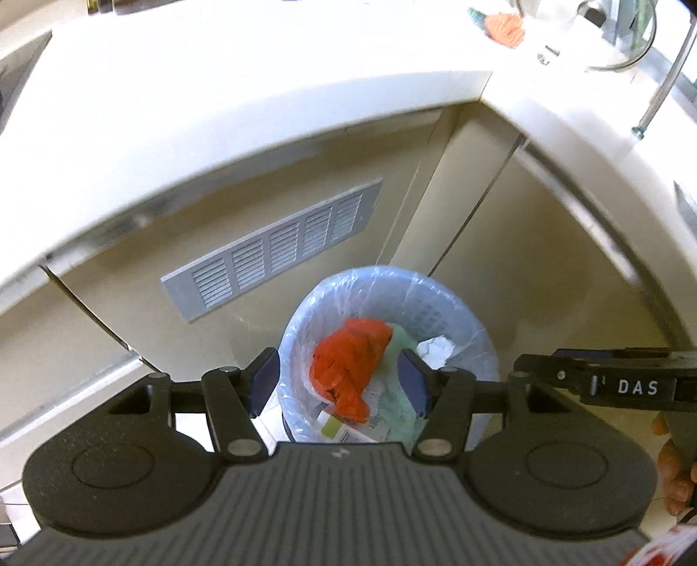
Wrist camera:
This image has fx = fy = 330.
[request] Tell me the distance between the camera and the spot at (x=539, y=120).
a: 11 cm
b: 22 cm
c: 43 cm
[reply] b
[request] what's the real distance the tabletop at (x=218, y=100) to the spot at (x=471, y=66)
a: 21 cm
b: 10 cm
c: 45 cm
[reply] a
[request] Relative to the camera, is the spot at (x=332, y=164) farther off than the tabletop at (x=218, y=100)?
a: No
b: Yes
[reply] b
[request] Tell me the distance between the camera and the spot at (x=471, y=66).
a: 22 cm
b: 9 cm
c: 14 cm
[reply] a
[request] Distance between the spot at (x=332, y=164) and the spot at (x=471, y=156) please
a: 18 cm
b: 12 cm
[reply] a
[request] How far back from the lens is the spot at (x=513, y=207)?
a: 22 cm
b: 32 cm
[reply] b
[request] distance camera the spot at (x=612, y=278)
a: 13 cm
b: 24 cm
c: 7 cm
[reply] b
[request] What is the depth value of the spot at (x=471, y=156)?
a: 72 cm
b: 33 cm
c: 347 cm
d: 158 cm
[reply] b
